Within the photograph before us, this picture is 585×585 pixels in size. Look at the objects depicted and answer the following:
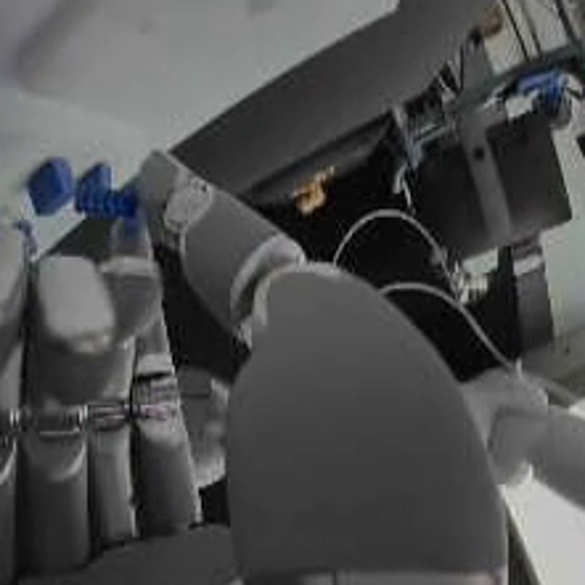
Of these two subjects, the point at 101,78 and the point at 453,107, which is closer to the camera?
the point at 101,78

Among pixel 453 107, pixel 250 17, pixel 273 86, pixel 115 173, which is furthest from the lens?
pixel 453 107

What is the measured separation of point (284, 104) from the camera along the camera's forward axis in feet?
1.001

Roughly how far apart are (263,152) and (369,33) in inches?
8.74

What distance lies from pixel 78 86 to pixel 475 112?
1205 mm

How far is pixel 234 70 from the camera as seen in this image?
17.9cm

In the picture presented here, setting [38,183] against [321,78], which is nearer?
[38,183]

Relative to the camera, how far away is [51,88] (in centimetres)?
9.8

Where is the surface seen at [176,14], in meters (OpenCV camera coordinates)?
(-0.036, -0.080, 0.107)

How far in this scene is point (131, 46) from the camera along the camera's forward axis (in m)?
0.108

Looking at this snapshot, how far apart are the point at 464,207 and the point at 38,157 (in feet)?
4.039

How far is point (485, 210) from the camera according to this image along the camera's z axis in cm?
106.6

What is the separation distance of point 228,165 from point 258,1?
0.956ft

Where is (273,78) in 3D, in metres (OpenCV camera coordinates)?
(-0.008, -0.114, 0.223)

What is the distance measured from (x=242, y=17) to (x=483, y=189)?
1.126 m

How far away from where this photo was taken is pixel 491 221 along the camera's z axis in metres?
1.063

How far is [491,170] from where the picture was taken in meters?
1.033

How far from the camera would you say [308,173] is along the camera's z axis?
1.446 meters

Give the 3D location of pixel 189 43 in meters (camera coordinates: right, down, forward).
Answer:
(-0.038, -0.083, 0.129)

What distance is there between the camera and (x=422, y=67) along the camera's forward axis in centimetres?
40.8

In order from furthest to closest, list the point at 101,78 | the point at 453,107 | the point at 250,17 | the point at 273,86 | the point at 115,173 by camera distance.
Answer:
the point at 453,107, the point at 273,86, the point at 115,173, the point at 250,17, the point at 101,78

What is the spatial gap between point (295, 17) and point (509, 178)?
112.0 cm
